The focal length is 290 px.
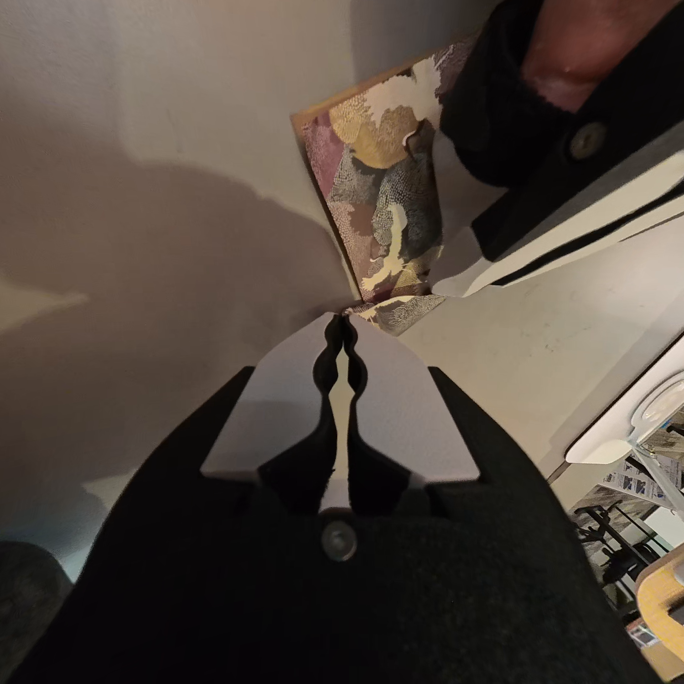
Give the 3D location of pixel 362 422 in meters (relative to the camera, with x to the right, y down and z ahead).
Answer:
(0.005, 0.021, 0.075)

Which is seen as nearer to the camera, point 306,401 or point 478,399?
point 306,401

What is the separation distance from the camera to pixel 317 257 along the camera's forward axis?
0.410 feet

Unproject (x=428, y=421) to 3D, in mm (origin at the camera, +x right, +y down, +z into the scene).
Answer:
(23, 21, 76)

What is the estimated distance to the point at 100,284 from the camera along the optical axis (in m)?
0.104

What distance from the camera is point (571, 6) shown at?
0.168 feet

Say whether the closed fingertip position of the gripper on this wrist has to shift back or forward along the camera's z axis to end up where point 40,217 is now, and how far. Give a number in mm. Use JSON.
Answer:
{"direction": "back", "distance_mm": 53}

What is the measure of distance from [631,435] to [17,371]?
0.565 metres

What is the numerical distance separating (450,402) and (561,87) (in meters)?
0.073

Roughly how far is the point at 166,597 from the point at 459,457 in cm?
6.0

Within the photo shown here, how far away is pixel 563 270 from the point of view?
18.0 centimetres

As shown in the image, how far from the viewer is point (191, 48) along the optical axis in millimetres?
82

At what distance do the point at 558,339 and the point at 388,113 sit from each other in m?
0.201

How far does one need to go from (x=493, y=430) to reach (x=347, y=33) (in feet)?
0.418

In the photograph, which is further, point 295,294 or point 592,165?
point 295,294

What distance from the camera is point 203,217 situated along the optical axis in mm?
104

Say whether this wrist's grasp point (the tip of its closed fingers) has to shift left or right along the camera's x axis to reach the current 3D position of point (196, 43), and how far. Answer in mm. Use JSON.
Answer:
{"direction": "left", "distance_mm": 41}

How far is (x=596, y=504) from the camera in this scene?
3.387 meters

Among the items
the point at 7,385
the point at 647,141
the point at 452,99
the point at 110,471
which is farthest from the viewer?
the point at 110,471

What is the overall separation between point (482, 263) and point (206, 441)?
93 millimetres

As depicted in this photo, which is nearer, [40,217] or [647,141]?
[647,141]

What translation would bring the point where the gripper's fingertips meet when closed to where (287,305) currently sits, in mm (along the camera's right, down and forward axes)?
(-24, -6, -11)

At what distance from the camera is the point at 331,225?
0.395ft

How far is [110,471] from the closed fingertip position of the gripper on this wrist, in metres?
0.139

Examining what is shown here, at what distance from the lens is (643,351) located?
0.894 ft

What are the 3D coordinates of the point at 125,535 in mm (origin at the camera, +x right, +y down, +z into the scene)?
(-40, 35, 53)

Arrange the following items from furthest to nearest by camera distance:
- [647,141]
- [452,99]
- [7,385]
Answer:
[7,385], [452,99], [647,141]
